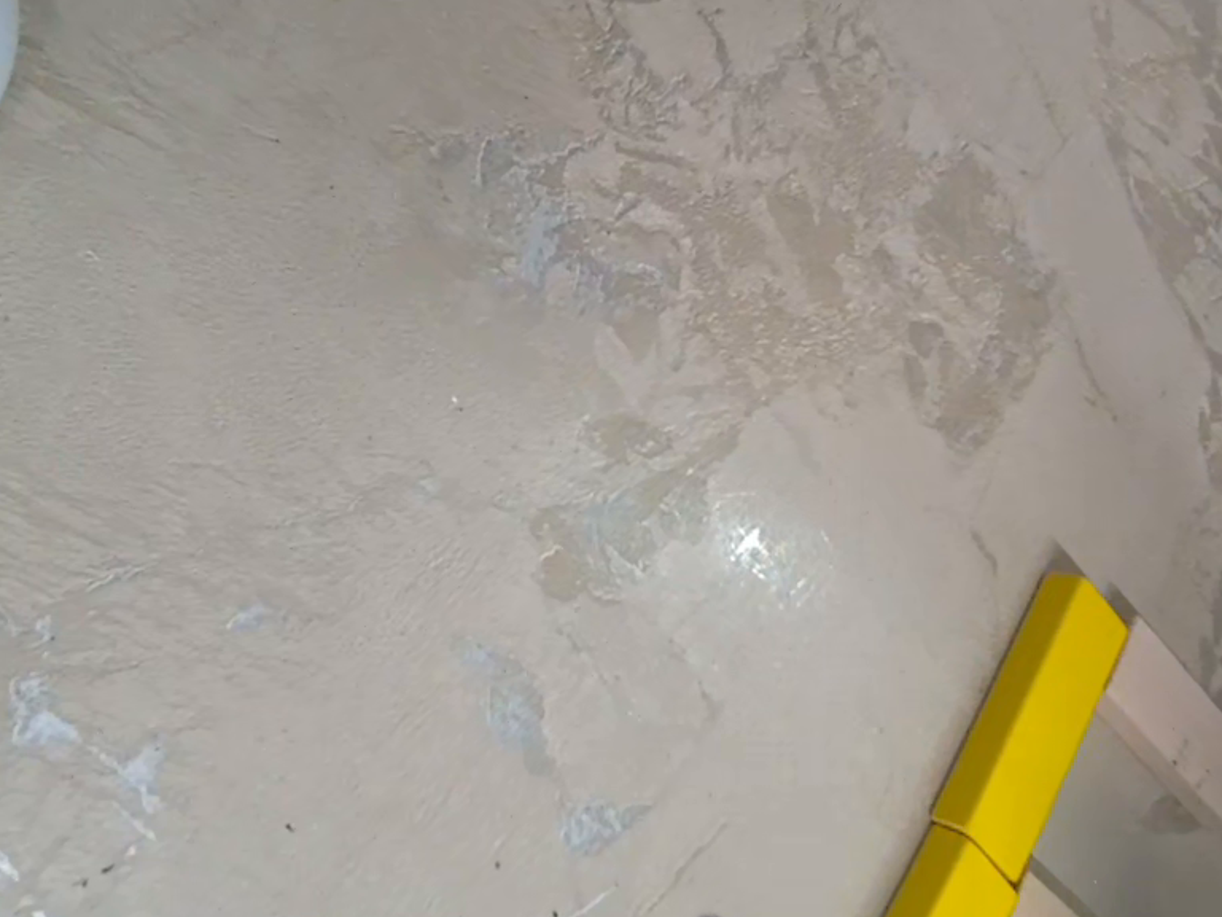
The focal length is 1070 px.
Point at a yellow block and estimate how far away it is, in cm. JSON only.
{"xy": [998, 796], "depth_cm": 33.7}
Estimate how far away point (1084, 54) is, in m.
0.393
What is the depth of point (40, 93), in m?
0.234
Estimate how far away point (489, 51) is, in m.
0.284
